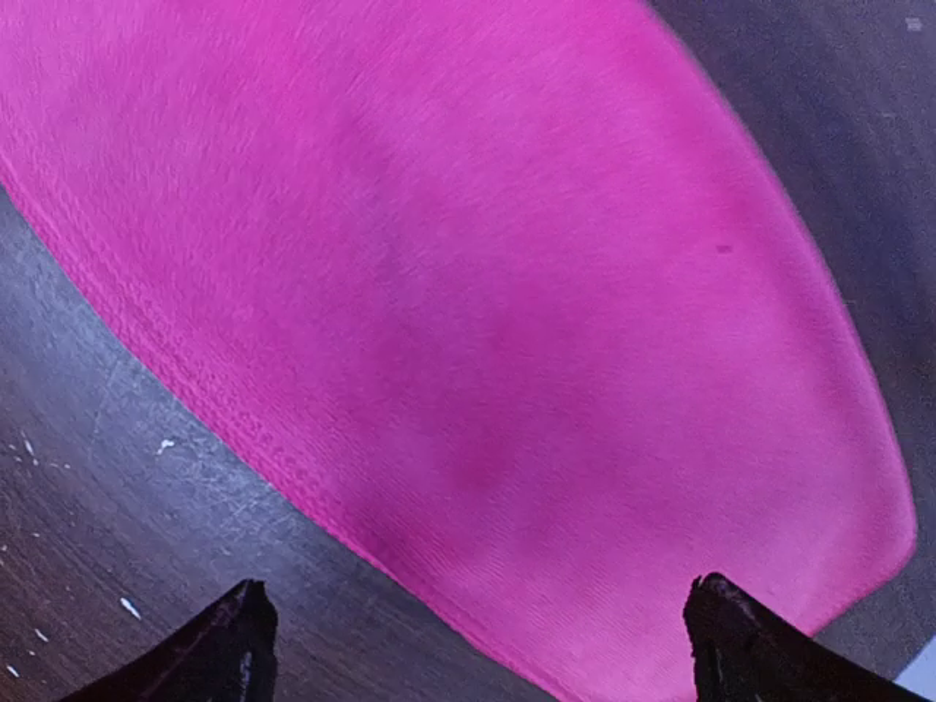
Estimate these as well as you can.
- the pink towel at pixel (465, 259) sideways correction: 0.004 m left.
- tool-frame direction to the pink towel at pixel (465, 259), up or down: Up.
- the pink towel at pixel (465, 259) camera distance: 0.117 m.
